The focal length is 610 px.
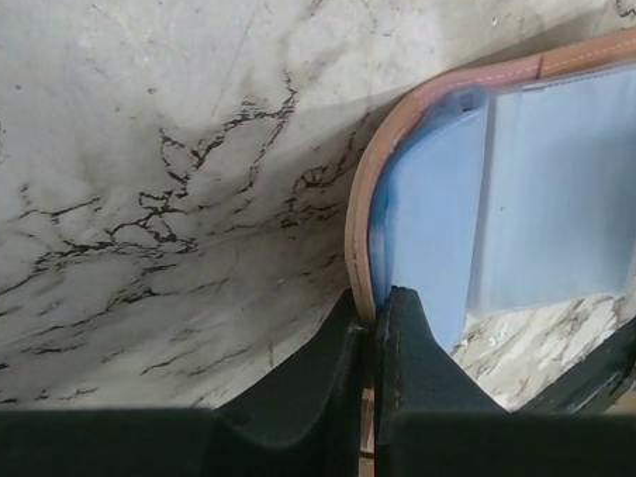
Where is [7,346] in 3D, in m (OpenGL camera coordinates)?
(-0.056, -0.020, -0.122)

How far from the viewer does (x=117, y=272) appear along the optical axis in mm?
128

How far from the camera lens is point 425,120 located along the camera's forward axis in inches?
6.08

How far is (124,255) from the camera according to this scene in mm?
127

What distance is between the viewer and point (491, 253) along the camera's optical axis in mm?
196

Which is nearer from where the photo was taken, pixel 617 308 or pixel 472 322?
pixel 472 322

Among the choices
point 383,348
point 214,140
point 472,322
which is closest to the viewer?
point 383,348

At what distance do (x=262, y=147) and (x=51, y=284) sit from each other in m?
0.048

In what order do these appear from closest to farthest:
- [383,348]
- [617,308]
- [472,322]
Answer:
1. [383,348]
2. [472,322]
3. [617,308]

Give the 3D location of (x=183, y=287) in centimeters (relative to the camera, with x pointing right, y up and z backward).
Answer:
(-2.9, -1.1, -14.1)

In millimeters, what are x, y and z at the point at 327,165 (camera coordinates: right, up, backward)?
(3, 18, -149)

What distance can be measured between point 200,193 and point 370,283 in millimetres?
41

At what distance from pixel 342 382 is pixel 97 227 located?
5.8 cm

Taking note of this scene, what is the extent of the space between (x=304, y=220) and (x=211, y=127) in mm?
39

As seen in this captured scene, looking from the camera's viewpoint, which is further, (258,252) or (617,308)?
(617,308)

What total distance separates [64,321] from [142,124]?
4.2 centimetres

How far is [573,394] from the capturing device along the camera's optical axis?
0.421 m

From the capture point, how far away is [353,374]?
0.092m

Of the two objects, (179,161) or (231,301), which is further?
(231,301)

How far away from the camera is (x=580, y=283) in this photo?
21.4cm

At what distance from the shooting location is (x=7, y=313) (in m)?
0.118

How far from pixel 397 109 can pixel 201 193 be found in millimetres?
52

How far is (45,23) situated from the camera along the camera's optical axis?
9.7 centimetres
